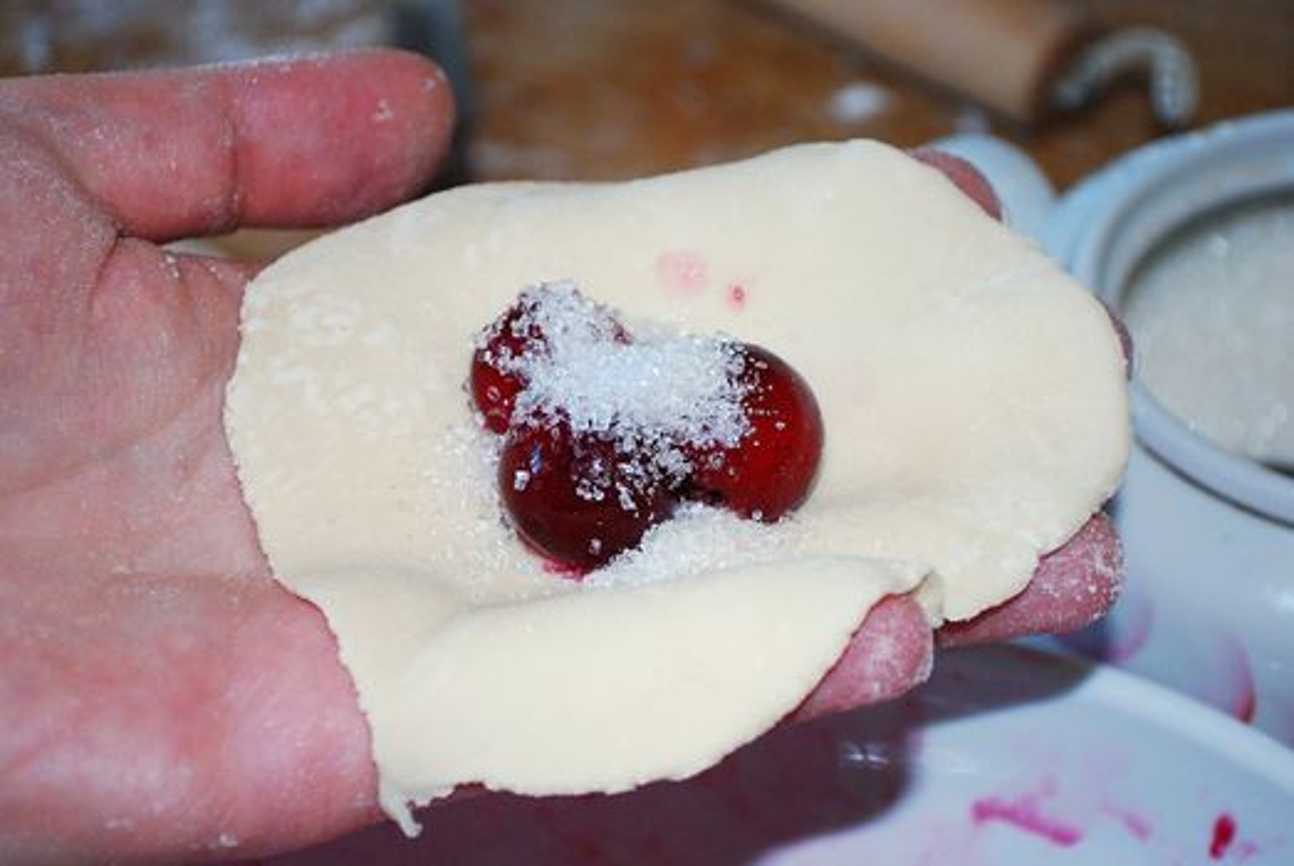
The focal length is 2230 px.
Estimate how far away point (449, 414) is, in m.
0.289
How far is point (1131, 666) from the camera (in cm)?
32.0
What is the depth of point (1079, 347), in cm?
27.9
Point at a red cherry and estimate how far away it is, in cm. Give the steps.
Position in the image: (765, 444)
Endpoints: (743, 515), (788, 364)
Apparent span = √((788 − 743)² + (515 − 364)²) = 158 px
Actual span ≈ 1.9 cm
Distance = focal length × actual span / apparent span = 2230 × 1.9 / 158 = 26.8 cm
